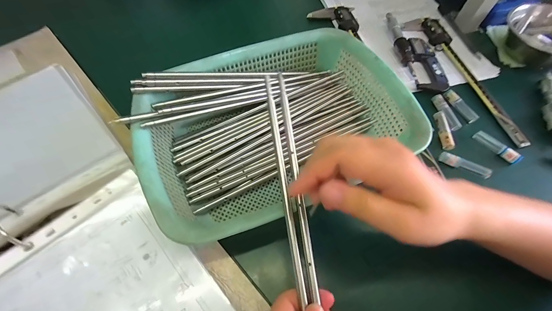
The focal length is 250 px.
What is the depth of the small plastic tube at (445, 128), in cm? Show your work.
Edge pixels: (438, 111), (450, 150)
Real size ~ 5.6 cm
Apparent size = sqrt((450 - 438)**2 + (150 - 111)**2) = 41 px
Distance = focal length * real size / apparent size = 250 * 5.6 / 41 = 34.1 cm
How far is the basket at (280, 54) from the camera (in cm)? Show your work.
Edge pixels: (142, 189), (408, 88)
Real size ~ 35.1 cm
Apparent size = sqrt((408 - 142)**2 + (189 - 88)**2) = 285 px
Distance = focal length * real size / apparent size = 250 * 35.1 / 285 = 30.8 cm
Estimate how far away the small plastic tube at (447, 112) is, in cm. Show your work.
Edge pixels: (434, 95), (458, 129)
Real size ~ 5.9 cm
Apparent size = sqrt((458 - 434)**2 + (129 - 95)**2) = 42 px
Distance = focal length * real size / apparent size = 250 * 5.9 / 42 = 35.1 cm
